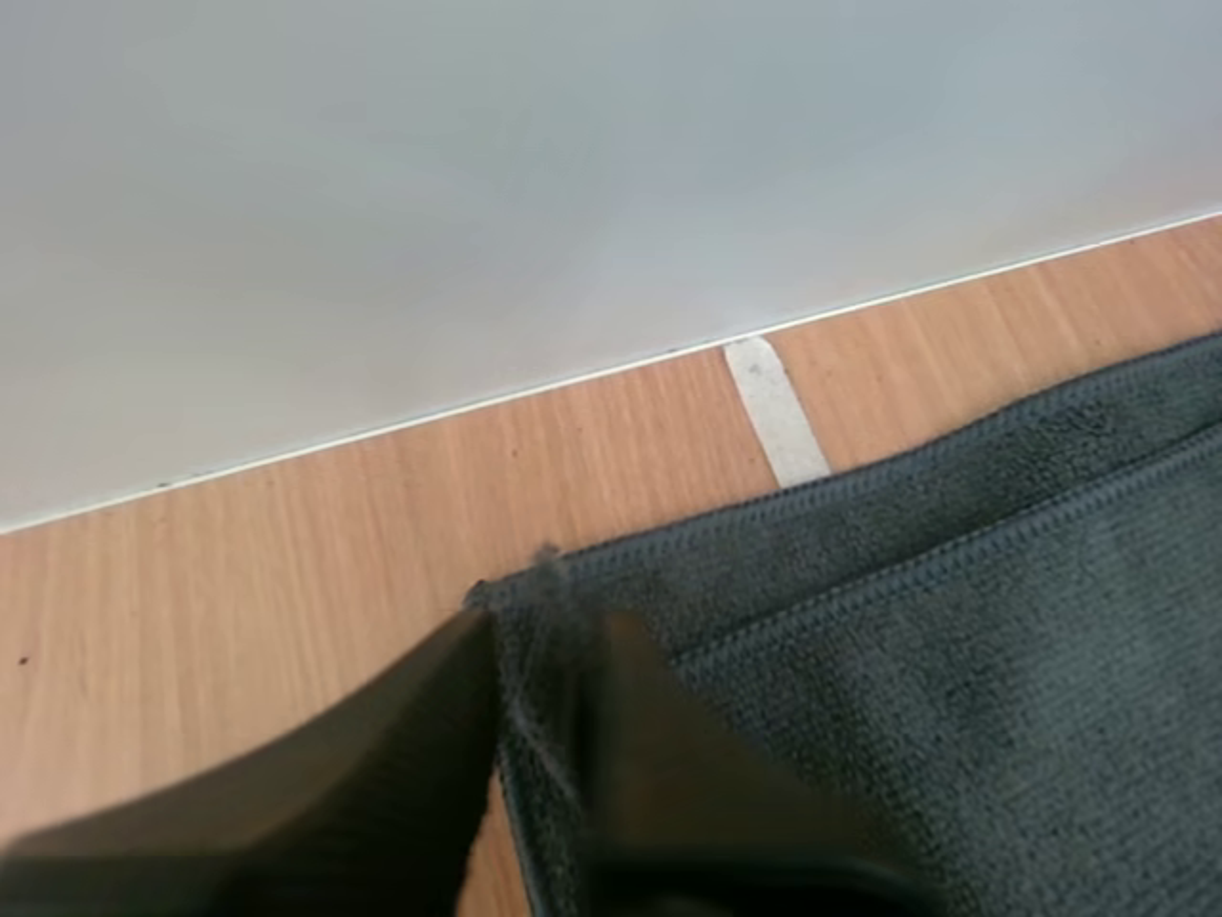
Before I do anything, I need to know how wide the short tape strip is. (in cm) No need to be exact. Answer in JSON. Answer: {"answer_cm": 1}
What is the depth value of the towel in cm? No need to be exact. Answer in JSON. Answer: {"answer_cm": 14}
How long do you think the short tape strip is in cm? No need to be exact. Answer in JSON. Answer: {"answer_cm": 3}
